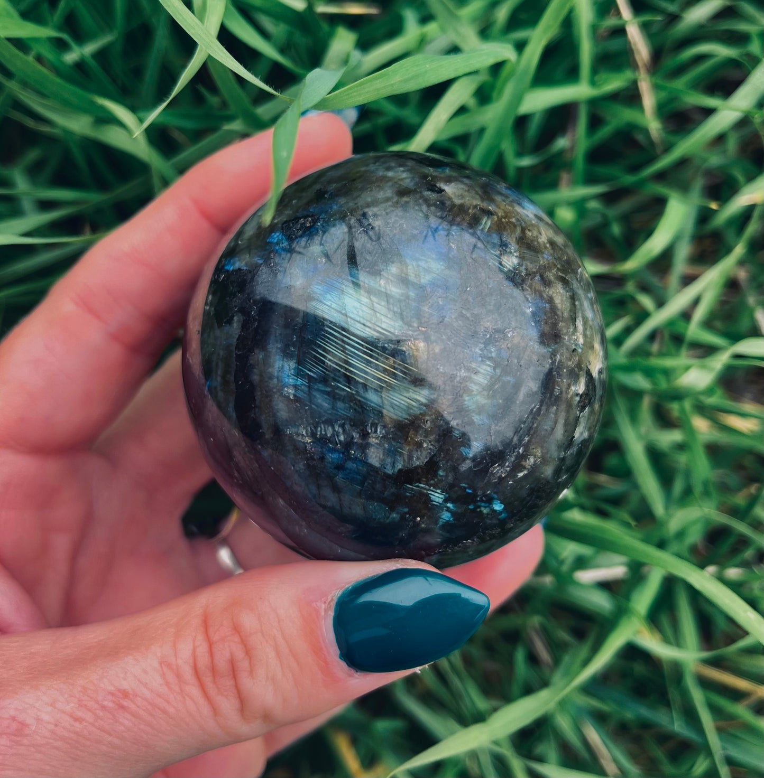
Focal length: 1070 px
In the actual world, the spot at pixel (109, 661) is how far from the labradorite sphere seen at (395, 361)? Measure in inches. Somewhere around 2.5 in.
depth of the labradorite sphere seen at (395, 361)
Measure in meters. The labradorite sphere seen at (395, 361) sits about 0.155 m away.
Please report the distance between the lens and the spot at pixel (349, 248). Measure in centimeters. Close to 16.0 cm.
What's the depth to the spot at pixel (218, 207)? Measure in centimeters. 20.5 cm from the camera.
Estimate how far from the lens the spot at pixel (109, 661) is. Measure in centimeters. I'd say 16.3 cm.
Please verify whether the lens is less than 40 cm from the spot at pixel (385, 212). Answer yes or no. yes
